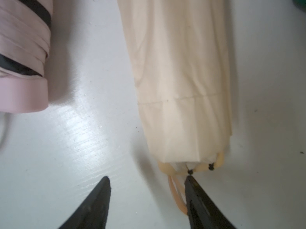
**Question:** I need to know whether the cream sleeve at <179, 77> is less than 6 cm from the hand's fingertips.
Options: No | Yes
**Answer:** No

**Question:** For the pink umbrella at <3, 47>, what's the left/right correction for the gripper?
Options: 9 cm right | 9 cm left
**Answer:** 9 cm left

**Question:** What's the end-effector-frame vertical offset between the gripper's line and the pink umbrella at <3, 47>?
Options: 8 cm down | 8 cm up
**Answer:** 8 cm up

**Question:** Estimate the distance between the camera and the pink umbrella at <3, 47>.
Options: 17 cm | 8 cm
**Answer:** 8 cm

